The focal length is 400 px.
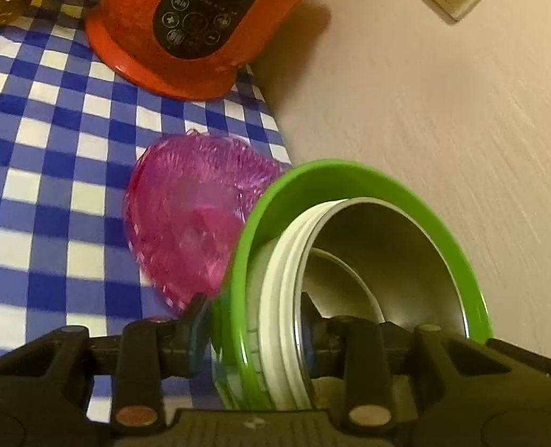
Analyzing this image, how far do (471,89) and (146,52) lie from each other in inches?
12.19

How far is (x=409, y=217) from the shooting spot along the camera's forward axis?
0.17m

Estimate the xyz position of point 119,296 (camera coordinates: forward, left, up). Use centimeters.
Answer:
(25.5, 10.6, -5.1)

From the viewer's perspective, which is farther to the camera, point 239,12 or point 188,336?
point 239,12

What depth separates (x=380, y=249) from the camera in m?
0.18

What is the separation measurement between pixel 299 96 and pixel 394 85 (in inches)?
5.54

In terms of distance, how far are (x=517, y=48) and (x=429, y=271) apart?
9.18 inches

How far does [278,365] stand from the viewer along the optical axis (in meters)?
0.11

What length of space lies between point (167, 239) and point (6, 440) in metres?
0.25

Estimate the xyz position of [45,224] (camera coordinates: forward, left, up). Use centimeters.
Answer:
(24.7, 16.2, -0.2)

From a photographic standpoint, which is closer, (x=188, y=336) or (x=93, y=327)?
(x=188, y=336)

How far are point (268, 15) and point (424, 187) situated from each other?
219mm

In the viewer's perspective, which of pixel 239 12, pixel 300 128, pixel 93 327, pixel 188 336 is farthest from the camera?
pixel 300 128

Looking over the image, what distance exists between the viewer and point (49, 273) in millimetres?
231

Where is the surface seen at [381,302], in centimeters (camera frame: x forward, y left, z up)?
(19.7, -5.5, -4.1)

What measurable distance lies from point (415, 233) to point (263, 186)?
0.20m

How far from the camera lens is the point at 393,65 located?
373mm

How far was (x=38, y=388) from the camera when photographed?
0.200 ft

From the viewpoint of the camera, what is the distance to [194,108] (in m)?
0.42

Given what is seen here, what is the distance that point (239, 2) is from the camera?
314 millimetres

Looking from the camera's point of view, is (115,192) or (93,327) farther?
(115,192)

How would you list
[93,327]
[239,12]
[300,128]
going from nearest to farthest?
[93,327] < [239,12] < [300,128]

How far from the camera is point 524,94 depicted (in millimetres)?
267
